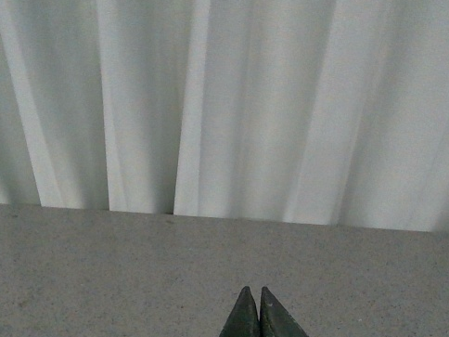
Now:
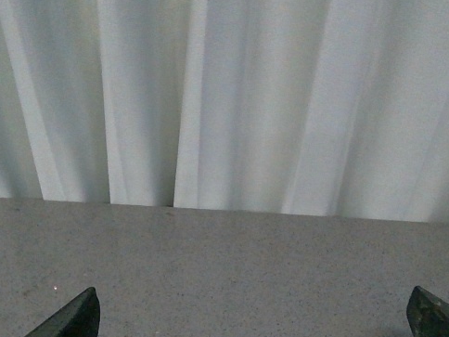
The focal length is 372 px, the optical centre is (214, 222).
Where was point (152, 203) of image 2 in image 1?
[152, 211]
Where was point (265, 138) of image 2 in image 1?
[267, 146]
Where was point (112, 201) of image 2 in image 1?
[111, 208]
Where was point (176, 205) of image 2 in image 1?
[176, 213]
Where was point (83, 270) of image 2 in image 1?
[80, 280]
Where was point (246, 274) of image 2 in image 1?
[247, 285]
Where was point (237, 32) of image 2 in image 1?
[239, 37]
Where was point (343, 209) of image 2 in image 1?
[346, 218]
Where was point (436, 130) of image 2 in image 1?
[442, 139]
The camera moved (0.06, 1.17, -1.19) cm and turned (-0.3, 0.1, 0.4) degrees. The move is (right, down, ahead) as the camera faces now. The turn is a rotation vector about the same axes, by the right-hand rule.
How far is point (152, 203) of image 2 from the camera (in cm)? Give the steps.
Match in image 1: (152, 211)
Lens distortion: small
Corrected for the turn = (152, 211) rotated by (0.3, -0.1, -0.4) degrees = (151, 209)
Parallax in y = 209 - 203 = 6 px, too small to triangulate
Estimated depth ~ 72.3 cm
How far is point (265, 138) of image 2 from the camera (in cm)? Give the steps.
Match in image 1: (267, 146)
Lens distortion: small
Corrected for the turn = (267, 146) rotated by (0.3, -0.1, -0.4) degrees = (266, 144)
Parallax in y = 144 - 138 = 6 px, too small to triangulate
Estimated depth ~ 65.0 cm
